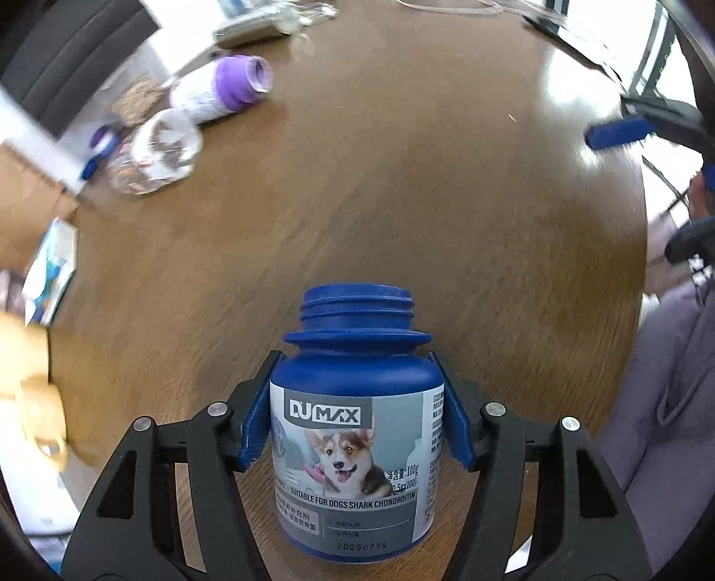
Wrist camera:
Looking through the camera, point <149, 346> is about 6.6 inches away.
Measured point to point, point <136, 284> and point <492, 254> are 10.9 inches apart.
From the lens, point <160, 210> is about 8.1 inches away.
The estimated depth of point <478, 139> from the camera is 6.5 inches.
